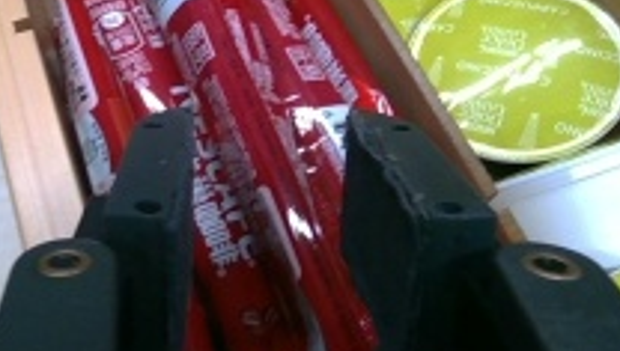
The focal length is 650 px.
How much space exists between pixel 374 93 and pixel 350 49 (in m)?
0.012

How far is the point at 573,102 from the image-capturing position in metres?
0.163

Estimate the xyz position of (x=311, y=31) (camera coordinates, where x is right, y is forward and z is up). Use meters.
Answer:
(0.000, 0.143, 0.032)

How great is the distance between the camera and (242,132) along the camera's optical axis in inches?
4.53

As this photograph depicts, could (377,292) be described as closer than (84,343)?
No

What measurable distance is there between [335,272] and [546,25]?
0.102m

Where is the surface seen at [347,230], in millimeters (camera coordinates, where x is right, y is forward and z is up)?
(5, 98, -8)

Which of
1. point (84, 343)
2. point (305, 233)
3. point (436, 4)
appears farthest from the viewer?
point (436, 4)

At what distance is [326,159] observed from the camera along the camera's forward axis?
122 millimetres

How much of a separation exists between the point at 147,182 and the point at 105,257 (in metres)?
0.012

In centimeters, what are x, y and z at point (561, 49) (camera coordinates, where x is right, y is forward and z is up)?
(6.2, 16.8, 3.2)

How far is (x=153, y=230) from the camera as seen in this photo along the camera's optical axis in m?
0.070

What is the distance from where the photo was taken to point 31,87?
12.1cm

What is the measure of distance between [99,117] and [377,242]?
2.38 inches

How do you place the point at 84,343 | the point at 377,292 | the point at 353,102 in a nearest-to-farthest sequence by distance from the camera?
the point at 84,343, the point at 377,292, the point at 353,102

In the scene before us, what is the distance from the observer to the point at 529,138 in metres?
0.161

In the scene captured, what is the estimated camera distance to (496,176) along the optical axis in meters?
0.166

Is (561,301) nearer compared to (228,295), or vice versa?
(561,301)

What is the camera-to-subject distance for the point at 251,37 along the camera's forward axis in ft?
0.420

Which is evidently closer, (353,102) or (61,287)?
(61,287)

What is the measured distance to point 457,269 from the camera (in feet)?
0.252

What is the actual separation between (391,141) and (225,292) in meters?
0.044
